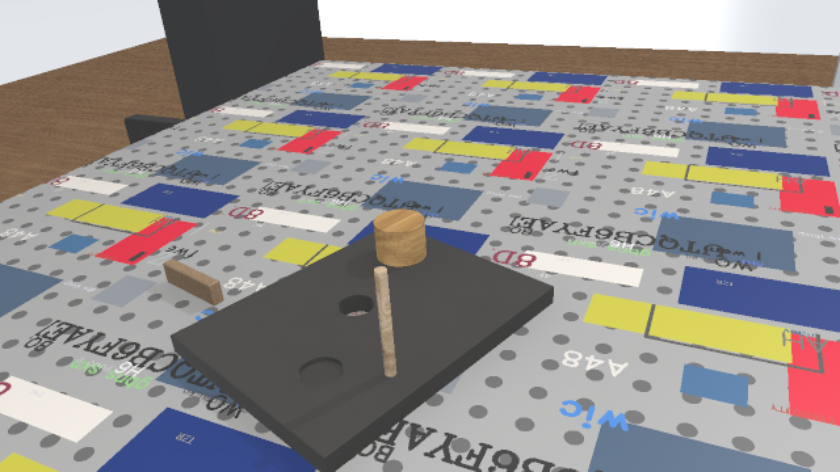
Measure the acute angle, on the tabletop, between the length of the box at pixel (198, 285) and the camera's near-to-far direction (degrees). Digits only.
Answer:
50
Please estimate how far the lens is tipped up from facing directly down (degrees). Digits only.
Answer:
62
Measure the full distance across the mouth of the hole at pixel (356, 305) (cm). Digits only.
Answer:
2.2
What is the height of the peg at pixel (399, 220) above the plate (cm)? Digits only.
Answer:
2.5
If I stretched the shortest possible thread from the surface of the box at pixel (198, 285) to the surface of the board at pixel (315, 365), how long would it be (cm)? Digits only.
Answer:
2.3
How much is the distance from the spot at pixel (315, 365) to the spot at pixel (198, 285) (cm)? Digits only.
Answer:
11.8
